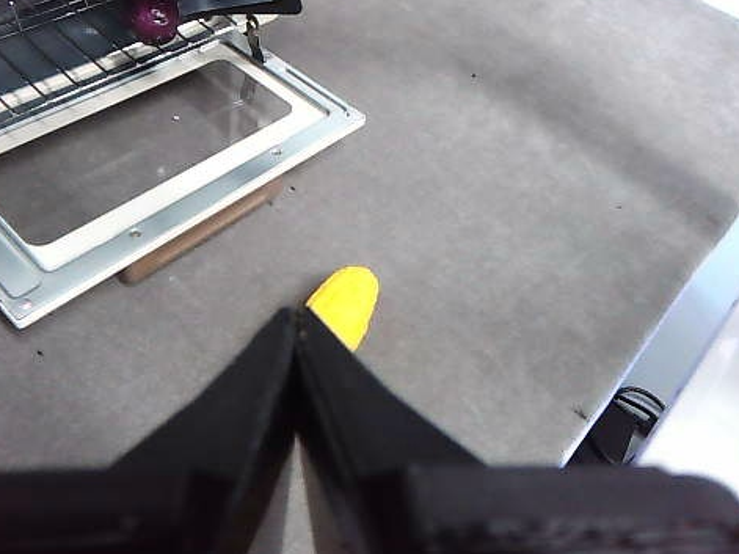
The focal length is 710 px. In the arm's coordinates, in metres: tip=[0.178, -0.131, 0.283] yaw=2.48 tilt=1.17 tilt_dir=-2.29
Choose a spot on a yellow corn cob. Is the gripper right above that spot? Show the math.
Yellow corn cob: at (345, 298)
Where the gripper would land: below the picture
Gap right in the picture ≈ 0.059 m
Gap up in the picture ≈ 0.194 m
Picture right, in the arm's axes = (cos(yaw), sin(yaw)) = (cos(2.48), sin(2.48)) = (-0.789, 0.614)
Picture up, in the arm's axes = (-sin(yaw), cos(yaw)) = (-0.614, -0.789)
Move = gap right · picture right + gap up · picture up = 0.059 · (-0.789, 0.614) + 0.194 · (-0.614, -0.789) = (-0.166, -0.117) m
Goal = tip + move = (0.178, -0.131) + (-0.166, -0.117) = (0.012, -0.248) m
Length of the move = √((-0.166)² + (-0.117)²) = 0.203 m
Lined up (within 0.02 m)? 0.203 ≥ 0.02, so no
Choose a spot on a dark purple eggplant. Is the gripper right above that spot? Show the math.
Dark purple eggplant: at (154, 10)
Where the gripper would land: below the picture
Gap right in the picture ≈ -0.079 m
Gap up in the picture ≈ 0.388 m
Picture right, in the arm's axes = (cos(yaw), sin(yaw)) = (cos(2.48), sin(2.48)) = (-0.789, 0.614)
Picture up, in the arm's axes = (-sin(yaw), cos(yaw)) = (-0.614, -0.789)
Move = gap right · picture right + gap up · picture up = -0.079 · (-0.789, 0.614) + 0.388 · (-0.614, -0.789) = (-0.176, -0.355) m
Goal = tip + move = (0.178, -0.131) + (-0.176, -0.355) = (0.002, -0.486) m
Length of the move = √((-0.176)² + (-0.355)²) = 0.396 m
Lined up (within 0.02 m)? 0.396 ≥ 0.02, so no
